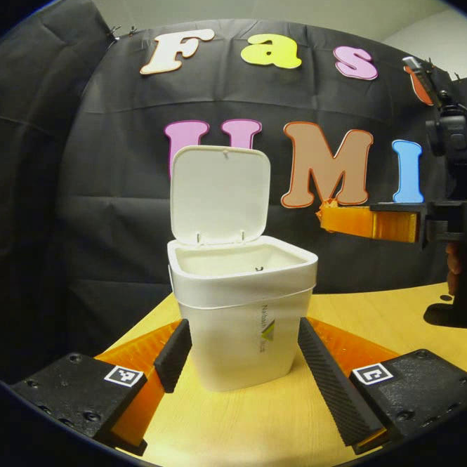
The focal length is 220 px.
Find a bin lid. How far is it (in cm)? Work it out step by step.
Position in the image: (219, 173)
Opposite edges: (170, 195), (269, 195)
Size in the image = 269 - 170 = 99 px
Real size ≈ 18.7 cm
Depth = focal length · real size / size in the image = 220 · 18.7 / 99 = 41.6 cm
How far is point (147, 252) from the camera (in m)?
0.692
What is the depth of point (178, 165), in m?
0.352
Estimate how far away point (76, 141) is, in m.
0.608
